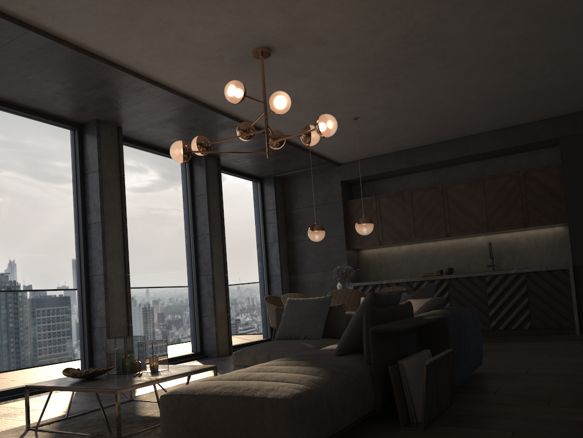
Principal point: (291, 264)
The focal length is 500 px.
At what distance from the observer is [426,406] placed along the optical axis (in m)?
2.79

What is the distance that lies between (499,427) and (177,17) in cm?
371

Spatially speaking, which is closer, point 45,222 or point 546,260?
point 45,222

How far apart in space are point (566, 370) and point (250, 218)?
5819mm

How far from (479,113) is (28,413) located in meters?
6.24

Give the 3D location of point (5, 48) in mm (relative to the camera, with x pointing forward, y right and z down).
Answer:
(4175, -2371, -1794)

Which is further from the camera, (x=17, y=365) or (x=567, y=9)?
(x=17, y=365)

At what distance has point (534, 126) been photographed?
7.26 m

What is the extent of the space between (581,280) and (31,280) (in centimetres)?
690

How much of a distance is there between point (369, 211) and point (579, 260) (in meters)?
3.27

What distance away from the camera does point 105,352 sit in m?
5.68

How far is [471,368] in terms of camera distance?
4030 mm

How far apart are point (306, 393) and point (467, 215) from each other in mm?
6269

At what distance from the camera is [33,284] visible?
531 centimetres

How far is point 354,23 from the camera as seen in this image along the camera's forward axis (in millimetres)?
4274

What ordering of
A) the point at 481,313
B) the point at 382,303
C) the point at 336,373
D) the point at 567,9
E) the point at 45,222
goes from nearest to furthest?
the point at 336,373
the point at 382,303
the point at 567,9
the point at 45,222
the point at 481,313

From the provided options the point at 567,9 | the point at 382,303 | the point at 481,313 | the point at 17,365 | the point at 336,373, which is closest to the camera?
the point at 336,373

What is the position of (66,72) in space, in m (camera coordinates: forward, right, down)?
(4.65, -2.08, -1.78)

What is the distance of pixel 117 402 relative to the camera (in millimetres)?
2968

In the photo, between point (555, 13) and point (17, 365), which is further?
point (17, 365)

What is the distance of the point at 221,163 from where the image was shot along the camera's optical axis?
319 inches

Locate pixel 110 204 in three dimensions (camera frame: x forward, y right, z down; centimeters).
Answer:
(593, -214, -71)

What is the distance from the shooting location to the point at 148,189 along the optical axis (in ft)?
22.5
